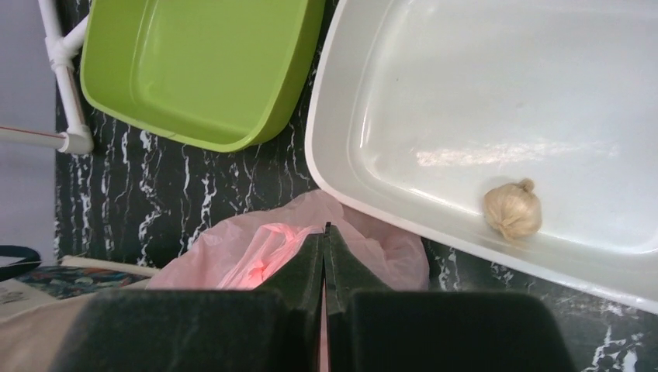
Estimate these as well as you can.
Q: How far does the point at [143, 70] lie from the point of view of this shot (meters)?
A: Approx. 0.535 meters
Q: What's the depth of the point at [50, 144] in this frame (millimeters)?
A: Approx. 529 millimeters
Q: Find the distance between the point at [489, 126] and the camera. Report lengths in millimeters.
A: Approx. 331 millimeters
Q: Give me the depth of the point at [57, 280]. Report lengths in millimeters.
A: Approx. 419 millimeters
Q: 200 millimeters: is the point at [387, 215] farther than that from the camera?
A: Yes
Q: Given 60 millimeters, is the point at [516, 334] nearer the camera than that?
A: Yes
